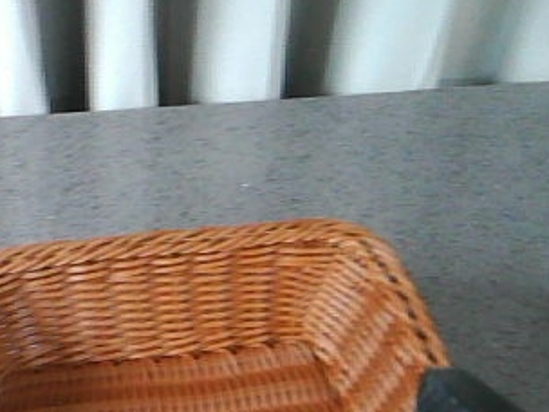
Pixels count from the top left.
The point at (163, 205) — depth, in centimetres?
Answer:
57.4 centimetres
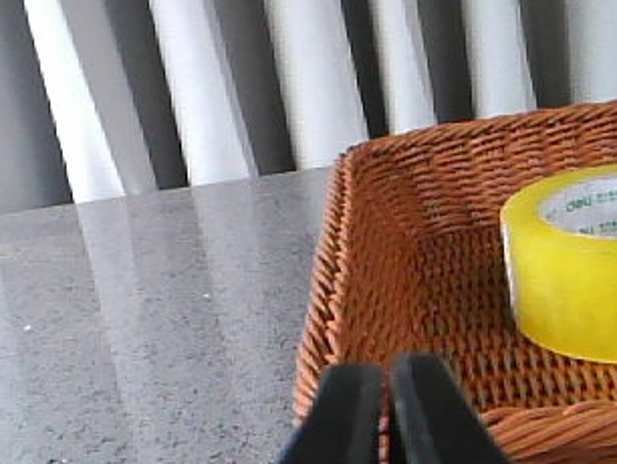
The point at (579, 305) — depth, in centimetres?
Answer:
38.5 centimetres
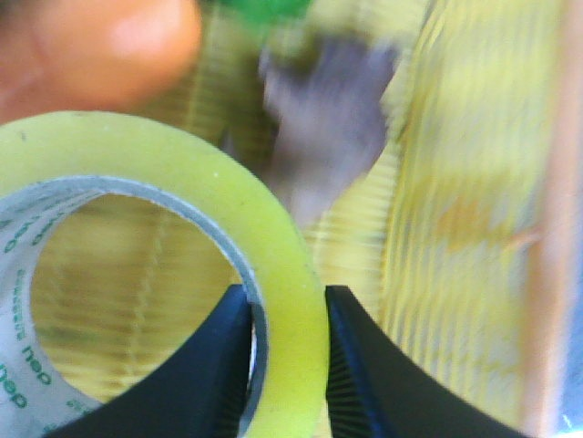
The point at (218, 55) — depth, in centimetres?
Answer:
19.5 centimetres
